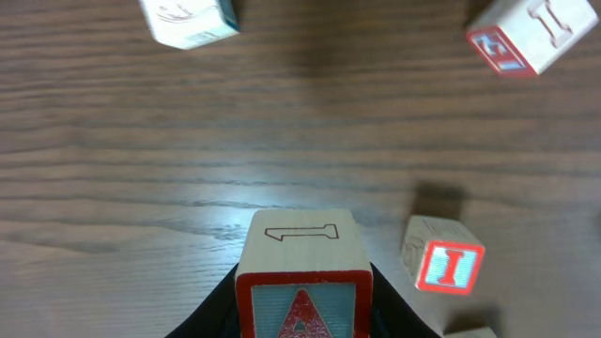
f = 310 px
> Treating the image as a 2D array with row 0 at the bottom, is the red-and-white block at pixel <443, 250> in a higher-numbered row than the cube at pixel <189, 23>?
No.
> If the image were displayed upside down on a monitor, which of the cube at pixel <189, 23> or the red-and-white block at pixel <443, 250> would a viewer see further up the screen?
The red-and-white block.
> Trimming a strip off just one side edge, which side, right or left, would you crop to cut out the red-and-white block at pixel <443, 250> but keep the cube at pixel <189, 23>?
Right.
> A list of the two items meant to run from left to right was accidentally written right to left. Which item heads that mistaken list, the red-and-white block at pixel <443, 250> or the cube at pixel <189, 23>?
The red-and-white block.
